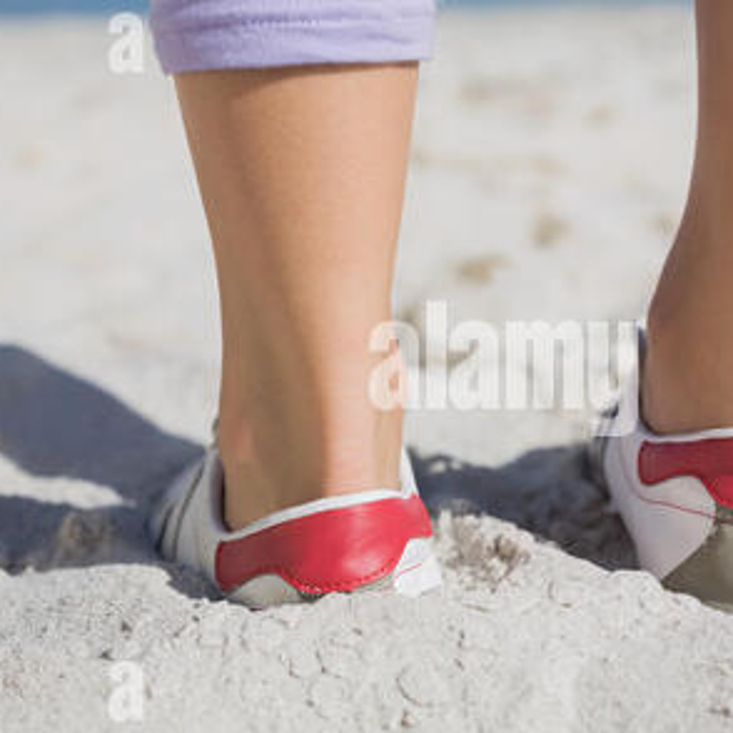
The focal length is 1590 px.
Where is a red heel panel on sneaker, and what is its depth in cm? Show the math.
Pixel: (327, 547)
Edge pixels: (215, 572), (430, 524)
Size in pixels = √((430 − 215)² + (572 − 524)²) = 220 px
True size ≈ 7.4 cm
Distance = focal length × true size ÷ size in pixels = 1590 × 7.4 ÷ 220 = 53.5 cm
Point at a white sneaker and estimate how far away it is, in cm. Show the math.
Pixel: (297, 542)
Edge pixels: (153, 532), (432, 552)
Size in pixels = √((432 − 153)² + (552 − 532)²) = 280 px
True size ≈ 9.5 cm
Distance = focal length × true size ÷ size in pixels = 1590 × 9.5 ÷ 280 = 53.9 cm
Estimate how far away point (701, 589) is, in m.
0.550
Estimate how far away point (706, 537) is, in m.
0.548
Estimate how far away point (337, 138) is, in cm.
49.6
